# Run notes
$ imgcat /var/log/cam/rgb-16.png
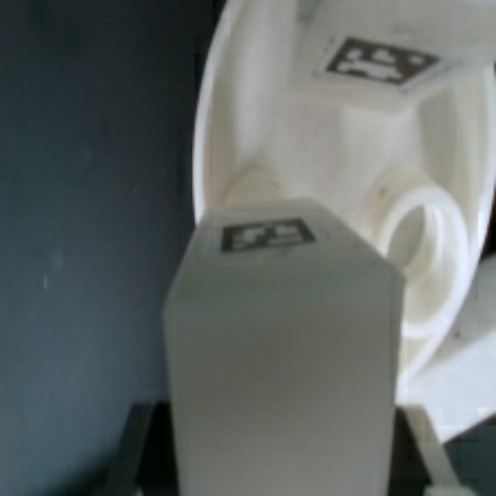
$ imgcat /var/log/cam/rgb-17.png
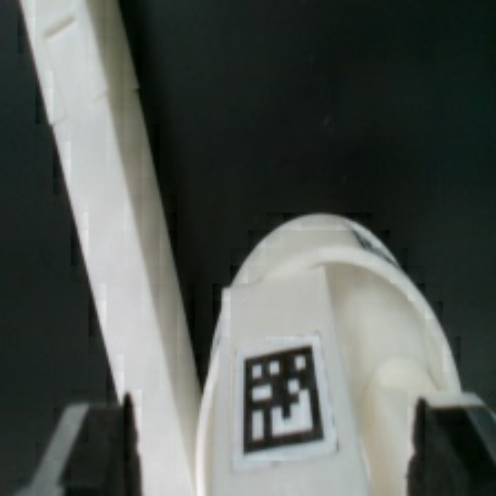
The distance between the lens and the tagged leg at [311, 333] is 4.0 in.
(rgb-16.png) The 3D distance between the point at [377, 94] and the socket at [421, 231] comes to 1.5 in.
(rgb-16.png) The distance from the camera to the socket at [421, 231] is 5.8 in.
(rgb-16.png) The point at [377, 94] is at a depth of 5.5 in.
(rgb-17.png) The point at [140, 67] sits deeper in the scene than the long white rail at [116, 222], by 0.9 in.
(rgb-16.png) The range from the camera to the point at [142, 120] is 5.7 in.
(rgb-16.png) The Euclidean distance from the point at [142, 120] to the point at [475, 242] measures 5.4 in.
